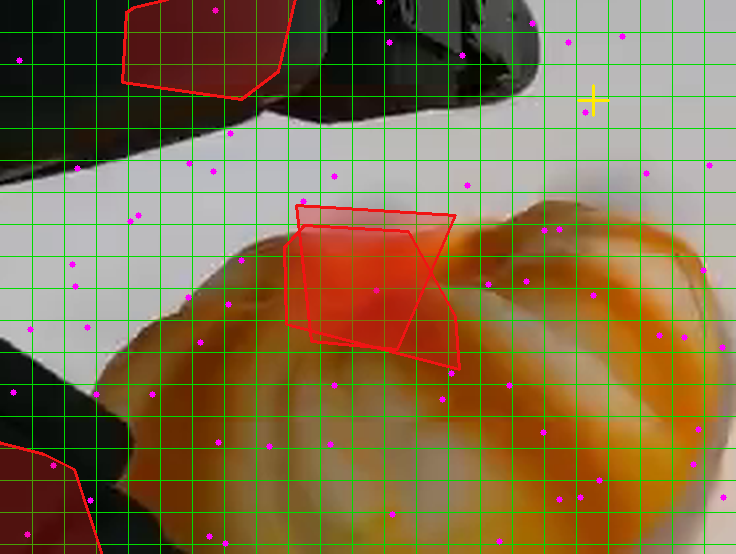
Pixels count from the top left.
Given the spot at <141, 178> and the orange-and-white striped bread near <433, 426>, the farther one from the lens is the spot at <141, 178>.
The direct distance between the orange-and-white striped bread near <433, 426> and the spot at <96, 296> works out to 17.4 cm.
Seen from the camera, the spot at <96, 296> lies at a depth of 28.8 cm.
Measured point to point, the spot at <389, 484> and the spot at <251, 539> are 1.9 cm apart.
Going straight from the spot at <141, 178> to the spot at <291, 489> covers 21.9 cm.
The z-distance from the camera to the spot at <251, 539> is 13.0 cm.
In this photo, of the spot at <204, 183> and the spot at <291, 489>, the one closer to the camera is the spot at <291, 489>.
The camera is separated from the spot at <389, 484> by 13.2 cm.
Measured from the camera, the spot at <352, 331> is 14.5 cm away.
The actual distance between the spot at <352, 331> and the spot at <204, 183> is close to 17.5 cm.
